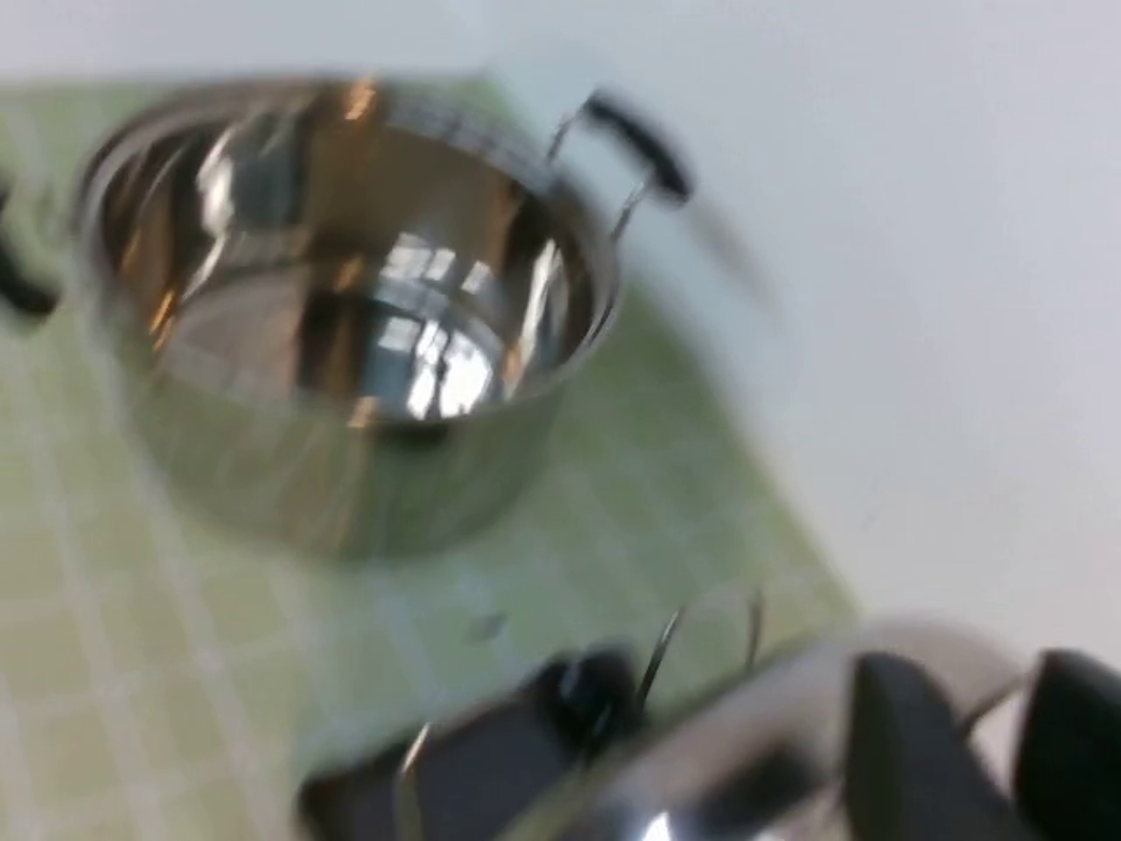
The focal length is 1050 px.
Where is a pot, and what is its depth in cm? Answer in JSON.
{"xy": [356, 289], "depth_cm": 60.1}
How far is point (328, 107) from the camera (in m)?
0.534
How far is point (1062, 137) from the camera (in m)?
0.406
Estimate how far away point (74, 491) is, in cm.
48.6
